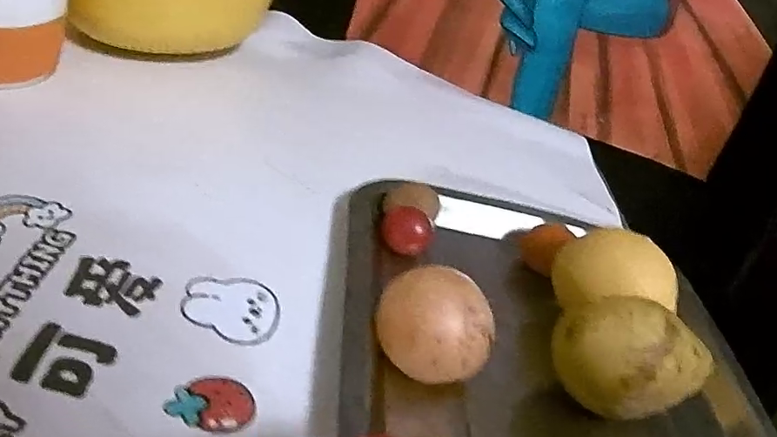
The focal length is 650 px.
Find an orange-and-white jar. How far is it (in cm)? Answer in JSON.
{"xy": [9, 13], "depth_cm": 32.0}
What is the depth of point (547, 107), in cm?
86.8
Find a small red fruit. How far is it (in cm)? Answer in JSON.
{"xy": [406, 231], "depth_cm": 31.8}
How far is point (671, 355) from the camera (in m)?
0.235
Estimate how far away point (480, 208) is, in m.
0.366
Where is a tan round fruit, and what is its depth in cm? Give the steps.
Location: (435, 322)
Edges: (374, 324), (495, 324)
Apparent size = 495 - 374 = 121 px
True size ≈ 4.7 cm
Distance = focal length × true size / apparent size = 650 × 4.7 / 121 = 25.2 cm
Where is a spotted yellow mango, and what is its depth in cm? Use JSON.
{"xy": [628, 357], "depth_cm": 23.3}
